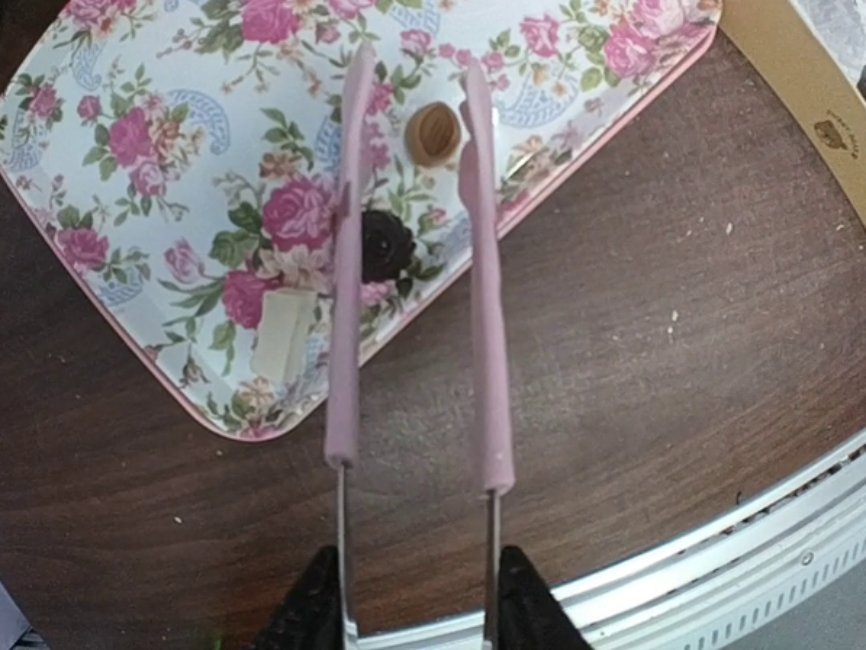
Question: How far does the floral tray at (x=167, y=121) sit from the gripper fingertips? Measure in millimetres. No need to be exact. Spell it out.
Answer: one hundred ninety-three millimetres

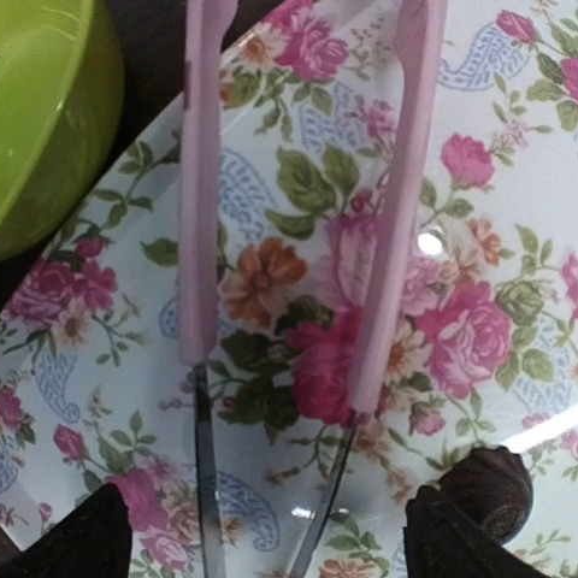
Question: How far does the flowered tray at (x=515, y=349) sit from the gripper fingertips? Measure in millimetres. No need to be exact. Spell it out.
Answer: seventy-nine millimetres

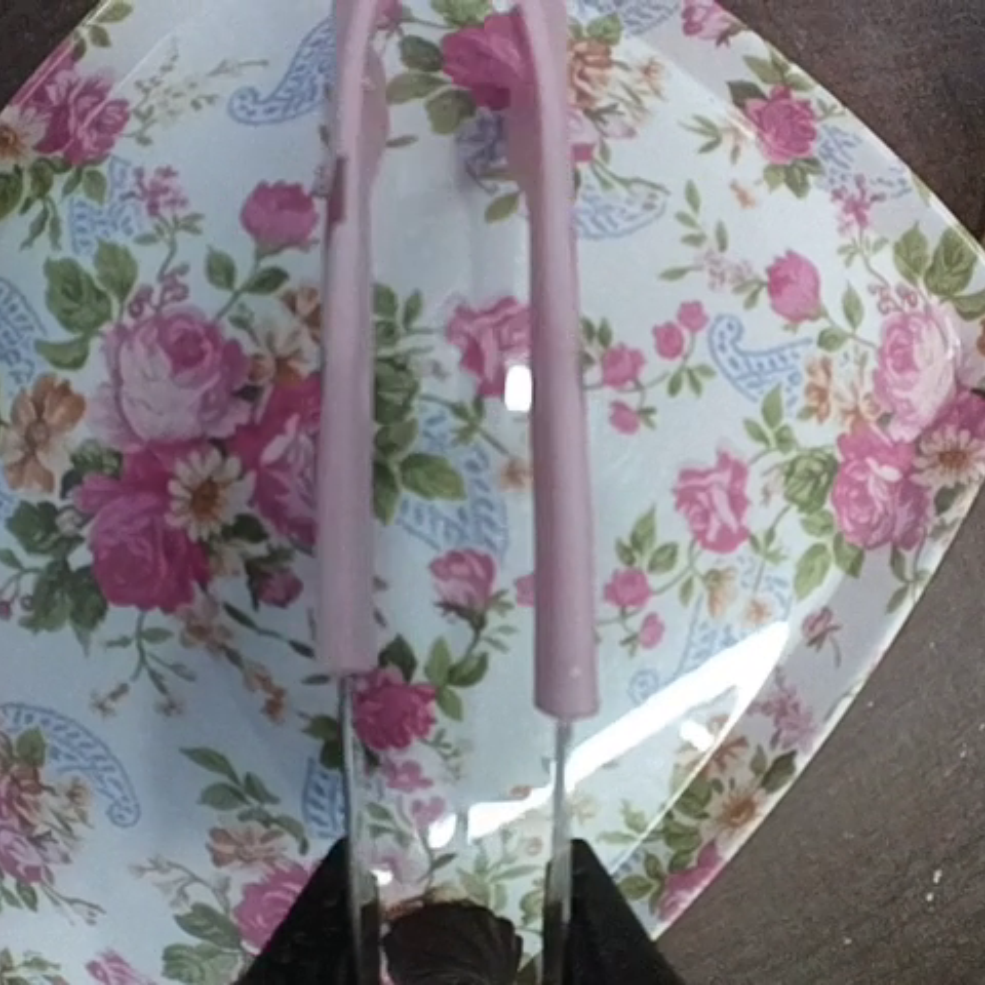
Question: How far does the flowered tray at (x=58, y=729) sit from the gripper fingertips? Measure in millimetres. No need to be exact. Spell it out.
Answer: ninety-two millimetres

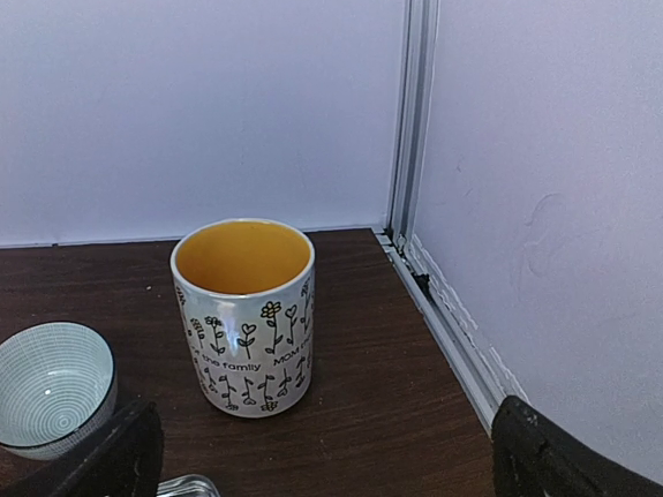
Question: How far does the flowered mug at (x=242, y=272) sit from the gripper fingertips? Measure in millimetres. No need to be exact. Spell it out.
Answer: one hundred ninety-one millimetres

